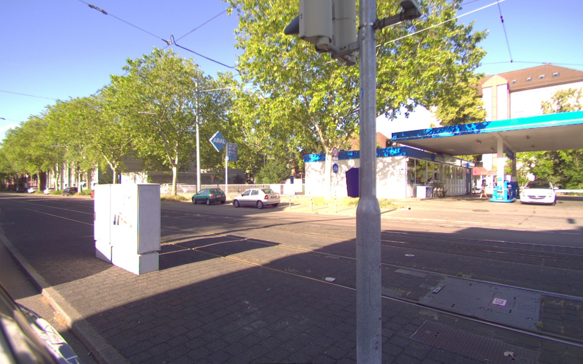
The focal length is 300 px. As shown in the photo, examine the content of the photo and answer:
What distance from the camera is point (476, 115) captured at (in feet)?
158

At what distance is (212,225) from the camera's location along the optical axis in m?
10.8

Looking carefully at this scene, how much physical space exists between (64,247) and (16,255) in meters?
0.83

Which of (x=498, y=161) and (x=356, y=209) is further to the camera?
(x=498, y=161)

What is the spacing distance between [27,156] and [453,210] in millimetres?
70616

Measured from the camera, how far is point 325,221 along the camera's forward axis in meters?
12.3

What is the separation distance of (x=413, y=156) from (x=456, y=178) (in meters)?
14.7

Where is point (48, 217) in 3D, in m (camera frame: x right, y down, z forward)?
(-11.22, 1.70, 14.27)

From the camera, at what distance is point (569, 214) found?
552 inches

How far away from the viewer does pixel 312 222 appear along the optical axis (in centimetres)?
1159

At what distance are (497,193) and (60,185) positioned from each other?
315ft

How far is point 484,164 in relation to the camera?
50311 mm

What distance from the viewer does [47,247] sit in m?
7.08

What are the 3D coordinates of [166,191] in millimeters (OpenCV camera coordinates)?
(-15529, 1368, 39080)

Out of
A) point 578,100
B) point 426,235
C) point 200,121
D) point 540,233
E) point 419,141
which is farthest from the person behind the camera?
point 578,100

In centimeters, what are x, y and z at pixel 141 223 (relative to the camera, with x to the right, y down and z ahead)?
(-224, 64, 468)

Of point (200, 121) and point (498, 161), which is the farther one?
point (498, 161)

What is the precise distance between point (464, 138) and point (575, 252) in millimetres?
18324

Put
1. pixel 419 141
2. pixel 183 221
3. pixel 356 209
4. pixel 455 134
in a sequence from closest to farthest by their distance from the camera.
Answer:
pixel 183 221
pixel 356 209
pixel 455 134
pixel 419 141

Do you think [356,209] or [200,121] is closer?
[356,209]

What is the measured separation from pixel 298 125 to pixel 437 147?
1295 centimetres

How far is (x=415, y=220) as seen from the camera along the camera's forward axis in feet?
46.2

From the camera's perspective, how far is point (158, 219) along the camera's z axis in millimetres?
4877
